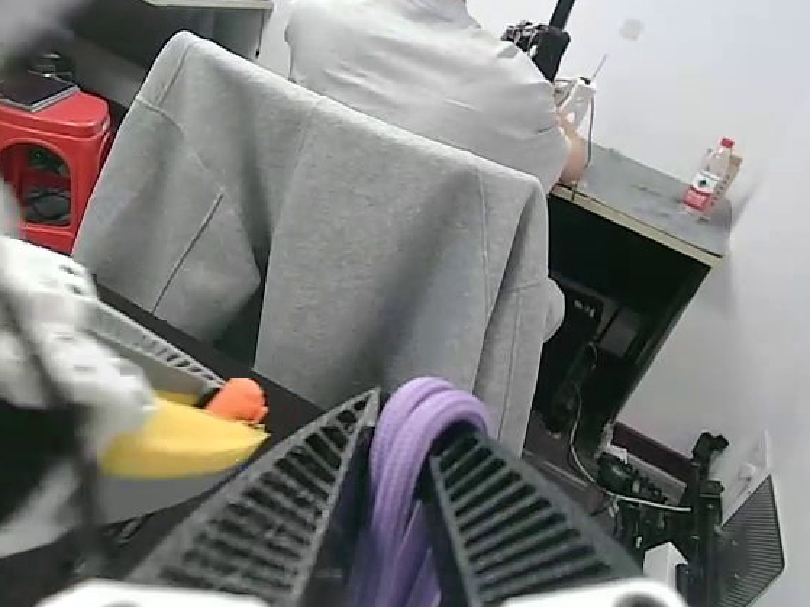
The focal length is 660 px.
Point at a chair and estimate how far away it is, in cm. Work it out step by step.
Position in the image: (342, 238)
Edges: (107, 158), (542, 341)
Size in the image = sqrt((542 - 107)^2 + (341 - 158)^2) = 472 px
True size: about 57.9 cm
Distance = focal length * true size / size in the image = 660 * 57.9 / 472 = 81.0 cm
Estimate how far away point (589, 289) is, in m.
2.00
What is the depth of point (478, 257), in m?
0.76
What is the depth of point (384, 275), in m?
0.79
